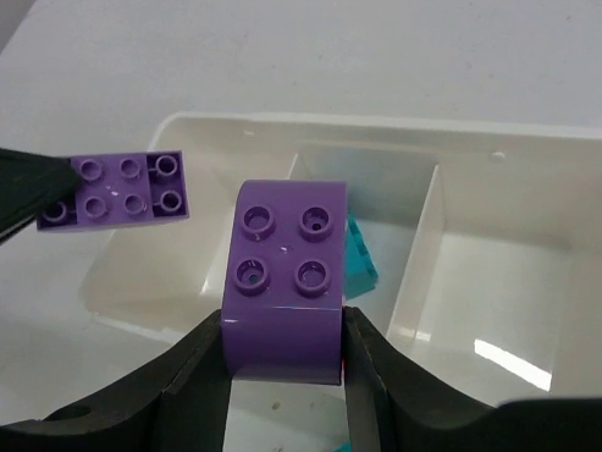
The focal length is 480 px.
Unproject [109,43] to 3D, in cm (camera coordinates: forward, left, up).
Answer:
(56.0, 21.8, 20.7)

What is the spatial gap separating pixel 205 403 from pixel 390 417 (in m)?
0.048

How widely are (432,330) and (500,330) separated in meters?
0.038

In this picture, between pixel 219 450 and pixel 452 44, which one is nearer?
pixel 219 450

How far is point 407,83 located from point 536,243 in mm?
166

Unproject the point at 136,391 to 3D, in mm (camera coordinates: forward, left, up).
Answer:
(84, 29, -29)

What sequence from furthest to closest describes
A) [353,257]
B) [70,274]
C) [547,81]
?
[70,274]
[547,81]
[353,257]

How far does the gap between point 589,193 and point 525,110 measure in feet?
0.399

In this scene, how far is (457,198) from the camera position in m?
0.285

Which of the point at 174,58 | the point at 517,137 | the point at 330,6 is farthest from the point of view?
the point at 174,58

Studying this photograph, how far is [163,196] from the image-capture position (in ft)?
0.720

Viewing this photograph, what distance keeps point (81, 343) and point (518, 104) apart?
0.374 meters

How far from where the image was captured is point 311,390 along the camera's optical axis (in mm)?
298

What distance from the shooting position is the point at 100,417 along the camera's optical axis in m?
0.069

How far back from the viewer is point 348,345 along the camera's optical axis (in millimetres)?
117

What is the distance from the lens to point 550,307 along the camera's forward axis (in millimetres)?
271

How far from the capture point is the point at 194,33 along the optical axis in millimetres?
511

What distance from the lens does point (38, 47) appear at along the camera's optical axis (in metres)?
0.614

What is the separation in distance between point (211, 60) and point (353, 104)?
16.8 cm

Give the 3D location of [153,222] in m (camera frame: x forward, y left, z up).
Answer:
(0.219, 0.067, 0.001)

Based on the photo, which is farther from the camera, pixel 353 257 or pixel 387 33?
pixel 387 33

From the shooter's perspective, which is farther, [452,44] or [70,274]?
[70,274]

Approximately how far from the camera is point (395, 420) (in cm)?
6.6
